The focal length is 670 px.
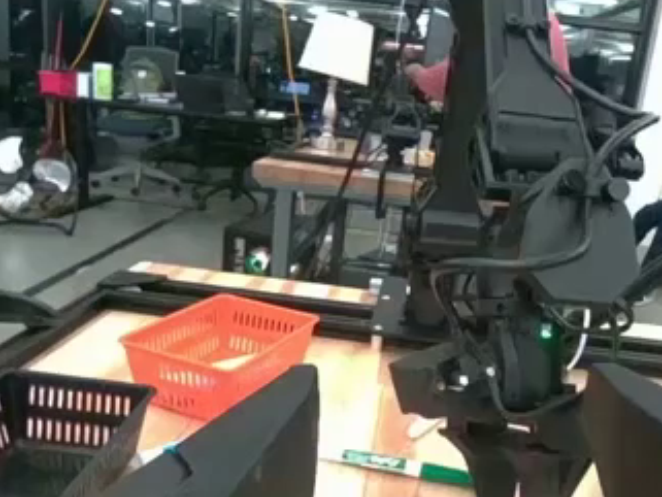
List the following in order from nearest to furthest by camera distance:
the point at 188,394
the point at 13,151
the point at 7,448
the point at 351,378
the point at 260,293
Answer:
the point at 7,448, the point at 188,394, the point at 351,378, the point at 260,293, the point at 13,151

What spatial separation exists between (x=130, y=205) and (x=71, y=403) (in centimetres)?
444.8

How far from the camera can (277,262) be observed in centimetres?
219.2

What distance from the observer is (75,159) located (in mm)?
4096

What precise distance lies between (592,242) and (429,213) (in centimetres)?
35.0

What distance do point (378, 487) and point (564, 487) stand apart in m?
0.14

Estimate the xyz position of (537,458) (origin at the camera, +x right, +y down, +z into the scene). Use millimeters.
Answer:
(119, 121, 370)

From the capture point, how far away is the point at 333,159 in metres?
2.12

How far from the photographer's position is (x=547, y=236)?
33.4cm

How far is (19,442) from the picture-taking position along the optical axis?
1.609 ft

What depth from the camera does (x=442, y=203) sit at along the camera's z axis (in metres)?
0.65

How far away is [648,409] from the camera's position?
8.2 cm

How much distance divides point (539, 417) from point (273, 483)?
0.31 meters

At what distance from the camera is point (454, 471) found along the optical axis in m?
0.48

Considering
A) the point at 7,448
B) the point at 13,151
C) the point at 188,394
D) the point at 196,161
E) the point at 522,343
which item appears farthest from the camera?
the point at 196,161

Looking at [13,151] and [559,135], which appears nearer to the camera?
[559,135]

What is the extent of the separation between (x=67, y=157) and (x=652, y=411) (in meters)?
4.29

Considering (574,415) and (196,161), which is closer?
(574,415)

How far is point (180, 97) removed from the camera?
387.8cm

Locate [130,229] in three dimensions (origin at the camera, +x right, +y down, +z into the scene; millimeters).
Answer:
(-1202, -108, 4220)

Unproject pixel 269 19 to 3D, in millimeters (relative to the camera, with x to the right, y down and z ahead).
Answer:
(-367, -1411, 4259)

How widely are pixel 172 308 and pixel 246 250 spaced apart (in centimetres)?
193.5

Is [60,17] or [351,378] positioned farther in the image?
[60,17]
